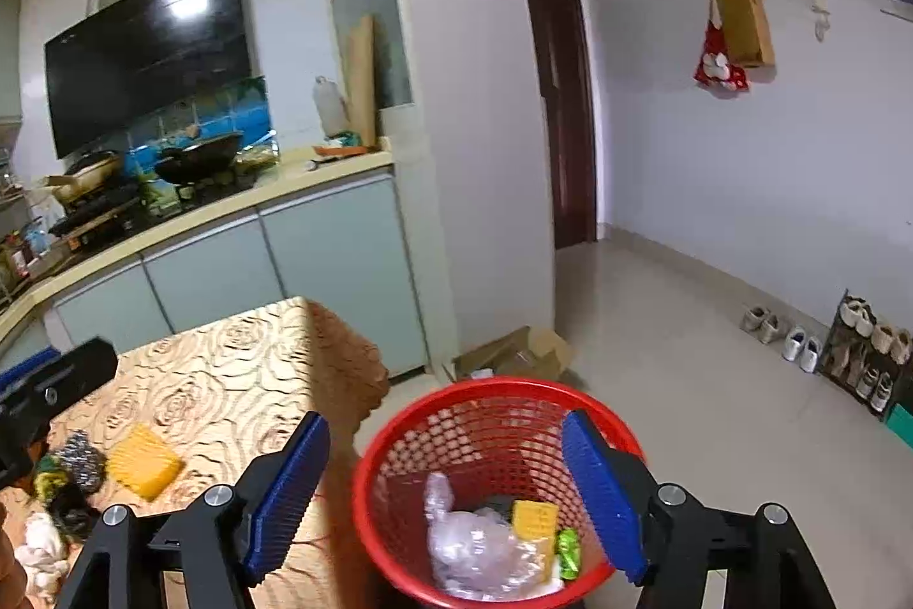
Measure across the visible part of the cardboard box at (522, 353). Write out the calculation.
Real size ≈ 29.5 cm
Endpoints: (464, 353), (571, 353)
Apparent size = 571 − 464 = 107 px
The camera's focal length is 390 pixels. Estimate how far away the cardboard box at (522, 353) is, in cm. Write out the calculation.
Depth = focal length × real size ÷ apparent size = 390 × 29.5 ÷ 107 = 107.5 cm
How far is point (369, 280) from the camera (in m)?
1.149
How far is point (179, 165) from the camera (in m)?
0.881
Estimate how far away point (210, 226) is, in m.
0.883
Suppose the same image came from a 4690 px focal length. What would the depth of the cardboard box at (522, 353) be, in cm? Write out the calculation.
Depth = focal length × real size ÷ apparent size = 4690 × 29.5 ÷ 107 = 1293.0 cm
